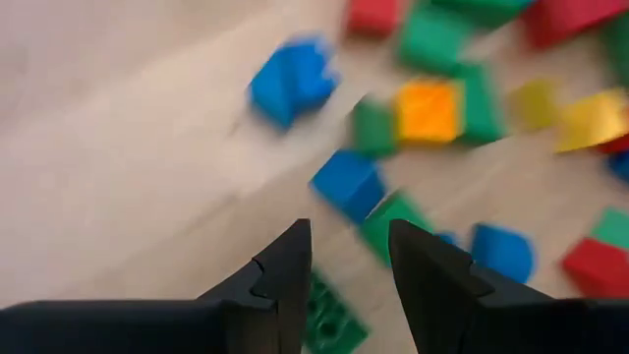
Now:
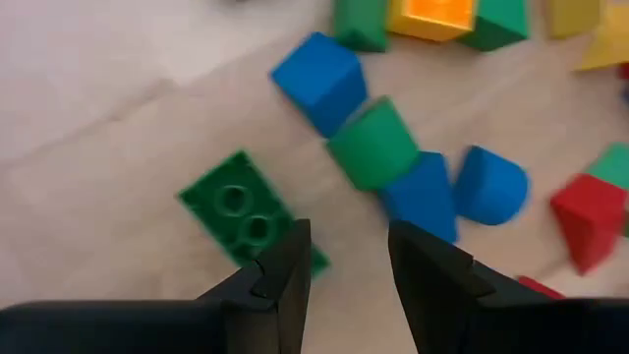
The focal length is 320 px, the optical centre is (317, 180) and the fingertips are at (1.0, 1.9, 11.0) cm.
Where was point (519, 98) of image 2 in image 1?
[512, 180]
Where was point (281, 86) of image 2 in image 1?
[319, 189]
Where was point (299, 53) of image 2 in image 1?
[329, 165]
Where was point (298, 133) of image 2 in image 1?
[333, 225]
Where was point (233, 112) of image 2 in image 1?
[283, 213]
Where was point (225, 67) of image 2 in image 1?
[276, 179]
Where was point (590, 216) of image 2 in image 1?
[599, 276]
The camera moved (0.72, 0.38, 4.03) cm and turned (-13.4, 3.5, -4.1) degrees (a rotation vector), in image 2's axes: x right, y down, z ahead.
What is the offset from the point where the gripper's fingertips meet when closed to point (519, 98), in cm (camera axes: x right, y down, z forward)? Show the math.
In image 1: (512, 180)
Lens distortion: small
Without the rotation = (512, 180) rotated by (13.4, -3.5, 4.1) degrees = (492, 118)
Parallax in x = 492 - 519 = -27 px
Pixels from centre = 492 - 317 = 175 px
Depth = (focal length * move right - pixels from centre * move ahead) / parallax = (320 * 0.72 - 175 * 4.03) / (-27) = (230.4 - 705.25) / (-27) = -474.85 / (-27) = 17.6 cm
Right of the camera ≈ 11.3 cm
Down from the camera ≈ -4.5 cm
Offset = (right, down, depth) - fingertips = (11.3, -4.5, 17.6) - (1.0, 1.9, 11.0) = (10.3, -6.4, 6.6) cm
Between the fingers? no
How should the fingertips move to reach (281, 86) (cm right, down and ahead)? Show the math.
In image 1: (319, 189)
Lens distortion: small
Without the rotation = (319, 189) rotated by (13.4, -3.5, 4.1) degrees = (301, 113)
Parallax in y = 113 - 86 = 27 px
Pixels from centre = 113 - 180 = -67 px
Depth = (focal length * move down - pixels from centre * move ahead) / parallax = (320 * 0.38 - (-67) * 4.03) / 27 = (121.6 - (-270.01)) / 27 = 391.61 / 27 = 14.5 cm
Right of the camera = (x - centre x) * depth / focal length = (281 - 317) * 14.5 / 320 = -1.6 cm
Down from the camera = (y - centre y) * depth / focal length = (86 - 180) * 14.5 / 320 = -4.3 cm
Offset = (right, down, depth) - fingertips = (-1.6, -4.3, 14.5) - (1.0, 1.9, 11.0) = (-2.6, -6.2, 3.5) cm
Between the fingers? no
